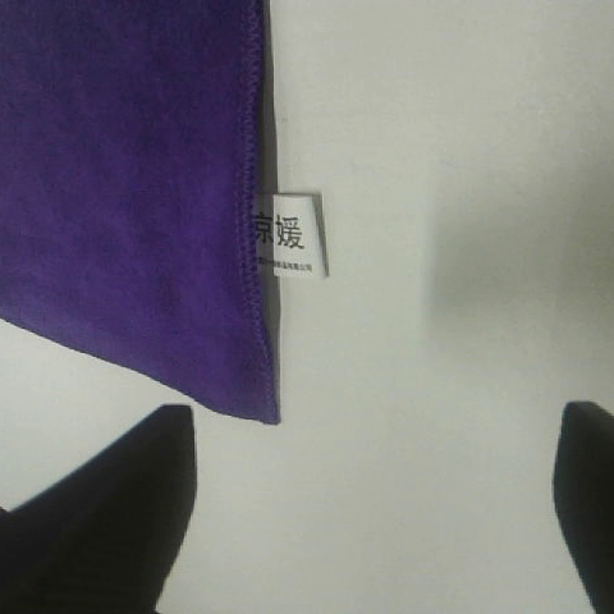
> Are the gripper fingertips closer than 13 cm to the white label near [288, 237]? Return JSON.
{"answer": true}
